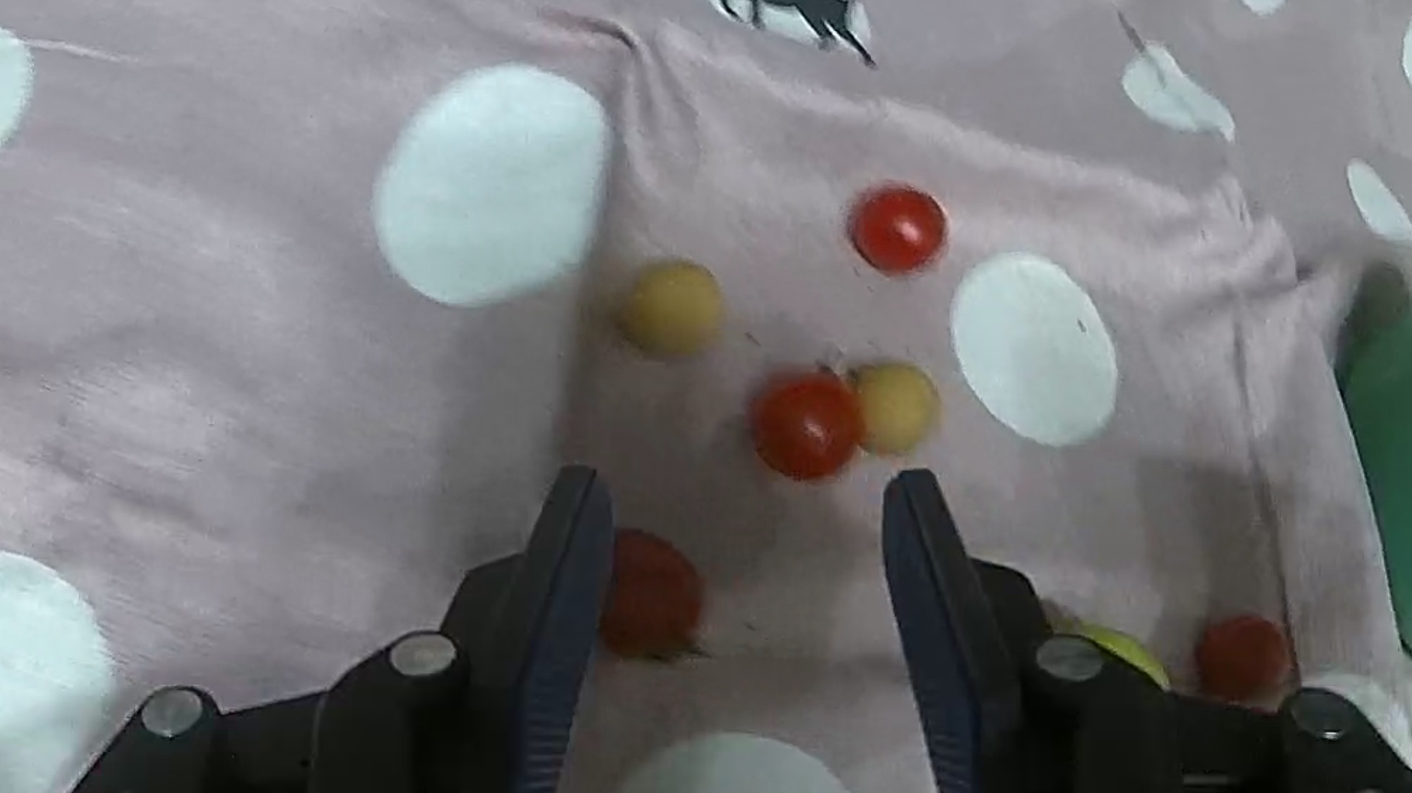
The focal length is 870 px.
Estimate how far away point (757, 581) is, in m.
0.205
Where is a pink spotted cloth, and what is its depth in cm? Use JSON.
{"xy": [140, 299], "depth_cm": 18.1}
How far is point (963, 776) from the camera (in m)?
0.072
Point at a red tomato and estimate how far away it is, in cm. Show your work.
Pixel: (806, 420)
Edges: (750, 425), (861, 425)
Size in pixels = 861 - 750 = 111 px
Physical size ≈ 2.8 cm
Distance = focal length × physical size / size in pixels = 870 × 2.8 / 111 = 21.9 cm
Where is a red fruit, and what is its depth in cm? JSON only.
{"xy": [650, 617], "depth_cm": 17.2}
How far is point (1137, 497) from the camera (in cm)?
25.7
